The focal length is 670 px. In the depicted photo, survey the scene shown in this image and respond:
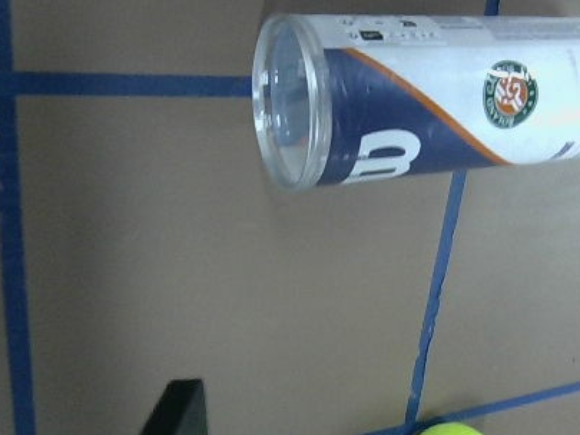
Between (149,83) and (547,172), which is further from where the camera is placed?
(547,172)

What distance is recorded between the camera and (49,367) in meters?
0.352

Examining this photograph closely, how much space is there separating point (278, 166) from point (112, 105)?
7.9cm

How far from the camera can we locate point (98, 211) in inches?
12.92

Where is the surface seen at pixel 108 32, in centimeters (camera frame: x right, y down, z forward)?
(-7.8, -8.0, 29.8)

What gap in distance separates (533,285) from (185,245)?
250 millimetres

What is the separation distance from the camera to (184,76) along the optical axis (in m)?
0.317

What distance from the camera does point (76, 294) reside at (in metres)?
0.341

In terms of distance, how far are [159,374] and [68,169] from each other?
0.127 meters

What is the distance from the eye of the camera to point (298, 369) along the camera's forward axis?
41.1 cm

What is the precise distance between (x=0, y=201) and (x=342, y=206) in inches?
6.69

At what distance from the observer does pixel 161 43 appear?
308mm

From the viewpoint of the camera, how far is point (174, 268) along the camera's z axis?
35.4 centimetres

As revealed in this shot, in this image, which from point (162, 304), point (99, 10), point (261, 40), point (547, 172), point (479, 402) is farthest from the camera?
point (479, 402)

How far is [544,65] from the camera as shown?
0.984ft

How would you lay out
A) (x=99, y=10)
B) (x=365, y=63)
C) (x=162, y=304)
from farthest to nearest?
1. (x=162, y=304)
2. (x=99, y=10)
3. (x=365, y=63)

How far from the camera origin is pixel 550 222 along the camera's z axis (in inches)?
17.28

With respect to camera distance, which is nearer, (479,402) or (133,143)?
(133,143)

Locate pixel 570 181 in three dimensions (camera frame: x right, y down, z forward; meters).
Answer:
(0.187, -0.024, 0.431)

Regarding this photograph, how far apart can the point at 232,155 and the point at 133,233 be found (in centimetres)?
6.2

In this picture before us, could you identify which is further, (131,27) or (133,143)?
(133,143)

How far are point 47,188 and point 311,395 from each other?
206 mm

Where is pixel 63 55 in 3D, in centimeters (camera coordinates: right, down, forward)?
(-9.5, -6.9, 29.6)
